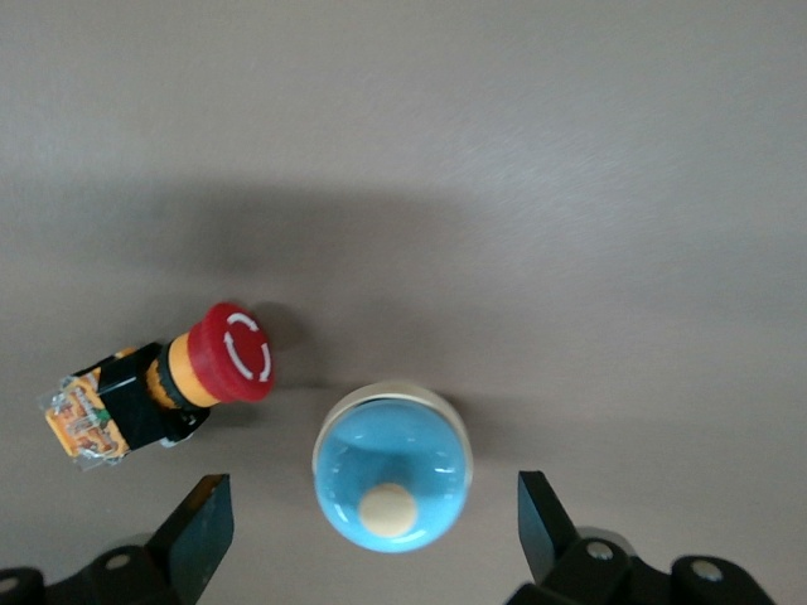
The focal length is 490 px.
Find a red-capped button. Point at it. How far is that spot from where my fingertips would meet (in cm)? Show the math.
Where the fingertips would meet: pixel (374, 482), depth ≈ 16.4 cm
Red-capped button: pixel (228, 345), depth ≈ 17.1 cm
Forward = object depth − fingertip depth = 17.1 − 16.4 = 0.7 cm
Right of the fingertips ≈ -5.2 cm
Down from the fingertips ≈ -4.5 cm
Distance = √(forward² + right² + down²) = √(0.7² + (-5.2)² + (-4.5)²) = 6.9 cm
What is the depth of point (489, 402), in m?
0.20
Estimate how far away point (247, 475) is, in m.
0.21
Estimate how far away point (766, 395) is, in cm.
19.7
